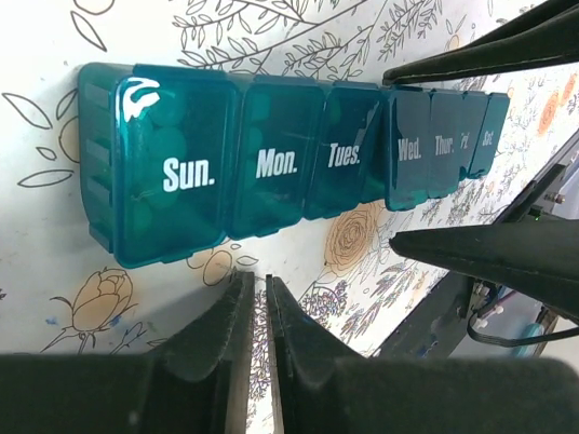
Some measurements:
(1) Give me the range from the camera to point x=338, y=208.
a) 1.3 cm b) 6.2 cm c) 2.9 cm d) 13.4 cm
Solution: d)
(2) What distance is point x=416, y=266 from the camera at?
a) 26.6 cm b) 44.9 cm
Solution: a)
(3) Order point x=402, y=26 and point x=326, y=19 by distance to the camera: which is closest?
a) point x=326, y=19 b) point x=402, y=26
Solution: a)
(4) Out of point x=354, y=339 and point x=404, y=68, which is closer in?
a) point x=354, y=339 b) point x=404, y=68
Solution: b)
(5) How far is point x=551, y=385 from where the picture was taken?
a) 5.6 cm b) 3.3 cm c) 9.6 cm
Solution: b)
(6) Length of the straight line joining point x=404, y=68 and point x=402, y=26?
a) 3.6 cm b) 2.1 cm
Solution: a)
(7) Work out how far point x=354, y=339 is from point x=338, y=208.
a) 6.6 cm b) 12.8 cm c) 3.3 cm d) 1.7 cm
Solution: b)
